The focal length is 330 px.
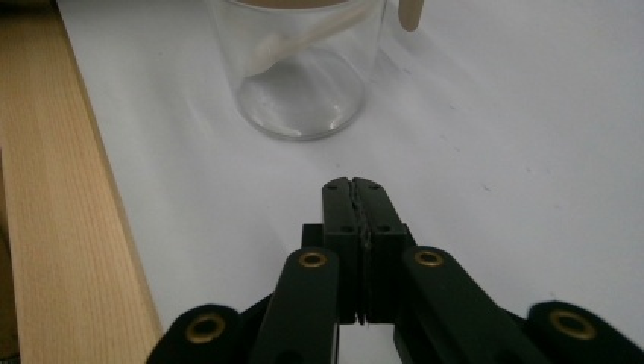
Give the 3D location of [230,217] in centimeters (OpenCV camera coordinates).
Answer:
(-4.3, 1.7, 15.5)

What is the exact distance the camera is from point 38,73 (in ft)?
0.692

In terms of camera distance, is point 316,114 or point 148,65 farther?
point 148,65

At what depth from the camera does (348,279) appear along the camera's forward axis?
0.077 metres

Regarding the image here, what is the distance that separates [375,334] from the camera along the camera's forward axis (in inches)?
5.20

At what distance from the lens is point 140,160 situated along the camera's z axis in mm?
168

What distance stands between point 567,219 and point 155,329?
0.196m

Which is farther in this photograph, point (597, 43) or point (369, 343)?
point (597, 43)

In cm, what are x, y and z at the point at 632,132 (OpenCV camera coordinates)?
(17.7, -2.8, 18.6)

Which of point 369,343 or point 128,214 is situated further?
point 128,214

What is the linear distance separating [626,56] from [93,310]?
0.340 m

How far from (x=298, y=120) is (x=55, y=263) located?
0.135 metres

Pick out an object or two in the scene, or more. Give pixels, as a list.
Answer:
- jar (296, 75)

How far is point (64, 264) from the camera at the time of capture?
0.504ft

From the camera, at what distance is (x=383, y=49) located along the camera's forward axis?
213mm

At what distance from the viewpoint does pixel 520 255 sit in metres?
0.150

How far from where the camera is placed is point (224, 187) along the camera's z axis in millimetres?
163

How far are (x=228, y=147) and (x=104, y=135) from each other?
0.219 ft
